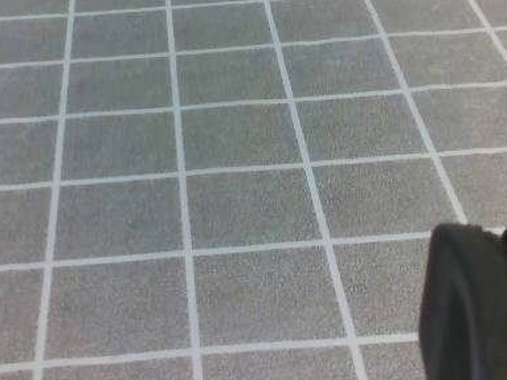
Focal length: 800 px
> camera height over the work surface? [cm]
22.0
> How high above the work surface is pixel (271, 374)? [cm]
0.0
